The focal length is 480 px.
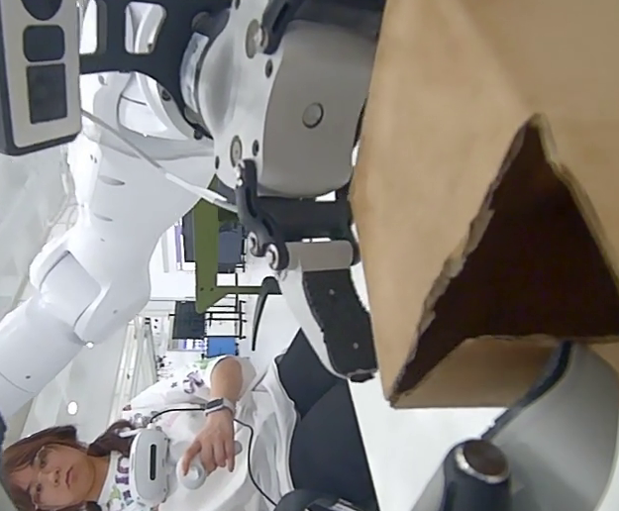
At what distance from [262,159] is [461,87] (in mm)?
90

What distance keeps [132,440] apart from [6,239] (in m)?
5.589

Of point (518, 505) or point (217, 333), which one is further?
point (217, 333)

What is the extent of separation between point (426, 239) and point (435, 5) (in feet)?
0.137

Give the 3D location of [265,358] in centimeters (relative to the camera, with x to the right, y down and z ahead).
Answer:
(-9.3, 22.3, 103.8)

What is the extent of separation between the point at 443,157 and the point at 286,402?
879 millimetres

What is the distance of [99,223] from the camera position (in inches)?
14.59

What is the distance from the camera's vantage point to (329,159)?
0.564 ft

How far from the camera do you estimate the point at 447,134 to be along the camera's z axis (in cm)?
8.7

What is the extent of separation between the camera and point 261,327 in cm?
109.5

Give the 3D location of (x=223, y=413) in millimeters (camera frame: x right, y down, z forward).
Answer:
(-167, 307, 902)

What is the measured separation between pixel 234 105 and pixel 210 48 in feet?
0.086

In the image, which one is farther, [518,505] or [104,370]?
[104,370]

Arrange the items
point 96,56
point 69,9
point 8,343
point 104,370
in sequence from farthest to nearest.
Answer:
point 104,370, point 8,343, point 96,56, point 69,9

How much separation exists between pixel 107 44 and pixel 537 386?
0.600ft

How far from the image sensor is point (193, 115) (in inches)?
8.44

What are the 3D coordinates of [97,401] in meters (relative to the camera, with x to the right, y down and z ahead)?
(-2.416, 1.639, 5.051)

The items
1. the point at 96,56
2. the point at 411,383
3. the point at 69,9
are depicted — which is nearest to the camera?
the point at 411,383

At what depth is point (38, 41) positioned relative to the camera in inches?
5.18

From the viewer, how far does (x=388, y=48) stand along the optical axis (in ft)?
0.364

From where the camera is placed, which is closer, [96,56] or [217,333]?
[96,56]

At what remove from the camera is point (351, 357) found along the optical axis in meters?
0.149

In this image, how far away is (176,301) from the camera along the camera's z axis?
5646mm
